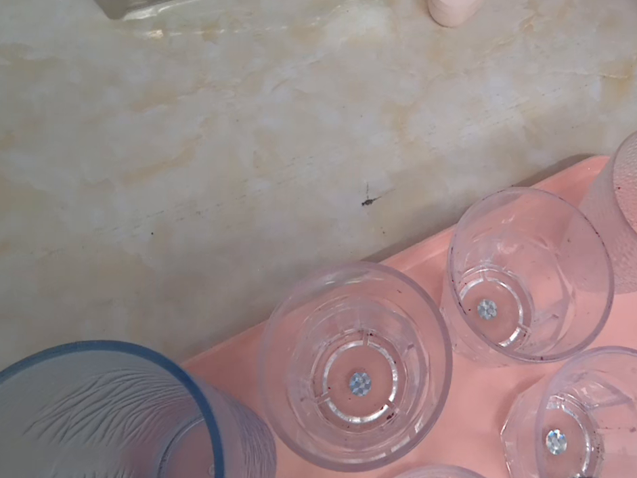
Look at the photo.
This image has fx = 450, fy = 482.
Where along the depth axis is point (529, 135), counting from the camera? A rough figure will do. approximately 33 centimetres
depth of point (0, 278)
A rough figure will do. approximately 33 centimetres
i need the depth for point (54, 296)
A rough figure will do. approximately 32 centimetres
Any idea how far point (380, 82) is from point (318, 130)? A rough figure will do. approximately 6 centimetres
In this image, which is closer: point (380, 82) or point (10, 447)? point (10, 447)
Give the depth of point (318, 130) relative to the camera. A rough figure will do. approximately 35 centimetres
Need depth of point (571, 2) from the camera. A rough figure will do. approximately 38 centimetres
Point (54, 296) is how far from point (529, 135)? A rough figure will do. approximately 34 centimetres
